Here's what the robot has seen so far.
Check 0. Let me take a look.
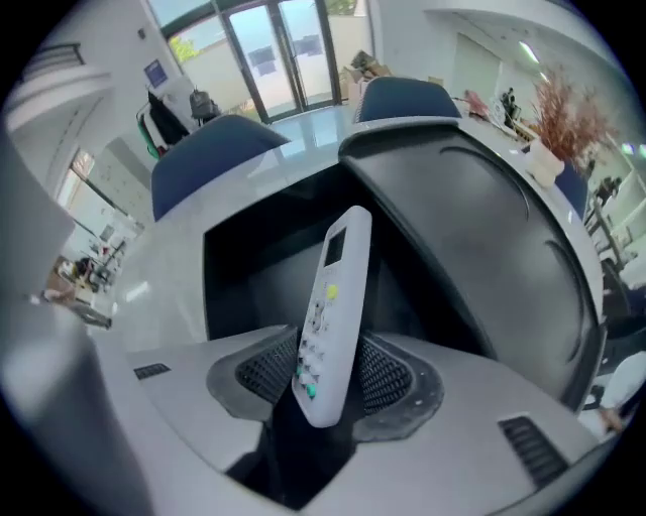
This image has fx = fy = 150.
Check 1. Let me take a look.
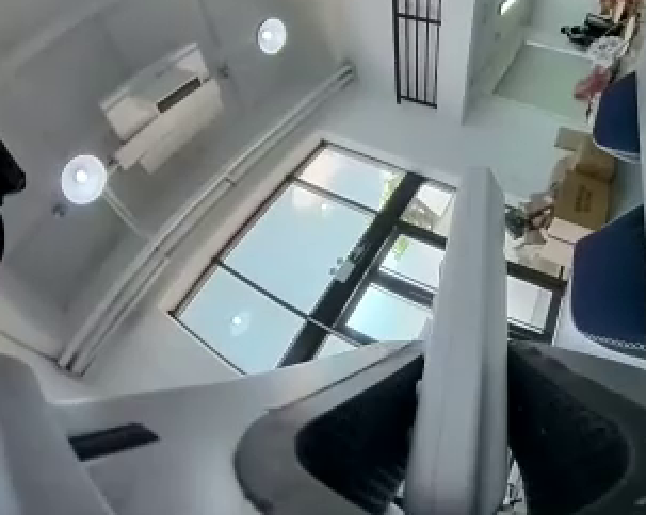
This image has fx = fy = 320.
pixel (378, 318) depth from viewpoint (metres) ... 3.865
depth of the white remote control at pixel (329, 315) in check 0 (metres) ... 0.097
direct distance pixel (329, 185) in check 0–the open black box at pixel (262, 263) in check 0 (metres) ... 0.096
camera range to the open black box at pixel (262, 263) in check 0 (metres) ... 0.144
